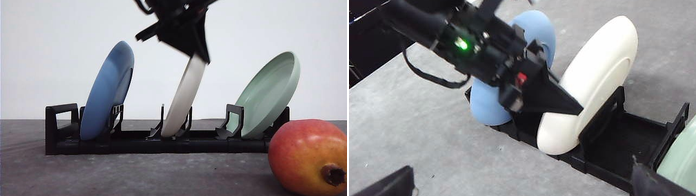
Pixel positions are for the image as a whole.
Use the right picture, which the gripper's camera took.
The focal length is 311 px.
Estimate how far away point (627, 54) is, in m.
0.375
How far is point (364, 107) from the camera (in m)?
0.753
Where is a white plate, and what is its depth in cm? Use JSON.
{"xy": [593, 80], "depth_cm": 33.8}
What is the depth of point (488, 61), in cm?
32.2
